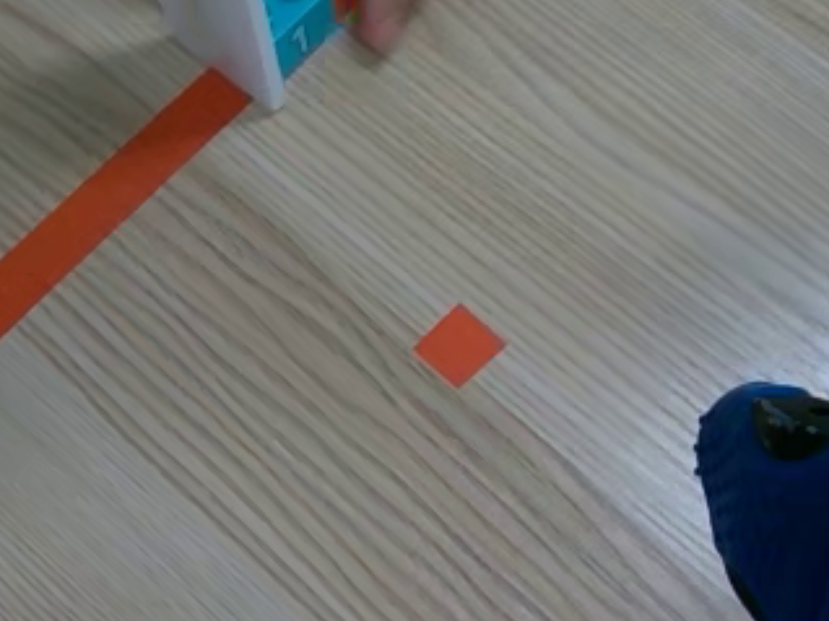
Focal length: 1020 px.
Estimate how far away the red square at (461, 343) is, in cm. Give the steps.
Real size ≈ 1.9 cm
Opposite edges: (435, 370), (481, 324)
Size in the image = sqrt((481 - 435)^2 + (370 - 324)^2) = 65 px
Depth = focal length * real size / size in the image = 1020 * 1.9 / 65 = 29.8 cm
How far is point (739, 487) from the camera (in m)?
0.11
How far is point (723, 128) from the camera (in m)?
0.32
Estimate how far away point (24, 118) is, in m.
0.33
